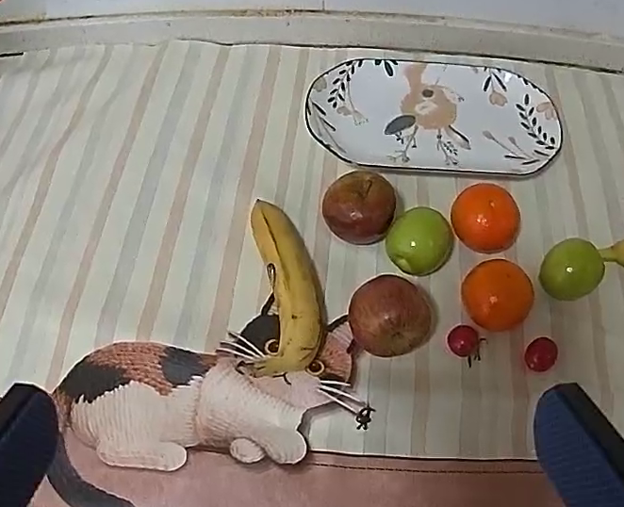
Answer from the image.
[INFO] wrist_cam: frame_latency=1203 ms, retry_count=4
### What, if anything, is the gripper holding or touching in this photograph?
The gripper is not holding anything; its two jaws are open and empty.

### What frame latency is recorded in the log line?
1203 ms

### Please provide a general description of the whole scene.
Several pieces of fruit, including a banana and round red, green and orange fruits, lie on a pale striped cloth. A white plate decorated with plants and an animal sits behind them, and a calico cat is depicted at the lower left. The two dark blue jaws of a gripper are visible at the lower edges of the view.

### camera to the spot at (126,252) distance pls
The estimated depth of the spot at (126,252) from the camera is 536 millimeters.

### Can you measure the spot at (61,188) to the flowered oval plate at (432,130)?
Taking depth into account, the spot at (61,188) and the flowered oval plate at (432,130) are 403 millimeters apart.

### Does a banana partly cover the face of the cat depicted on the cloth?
Yes, it does.

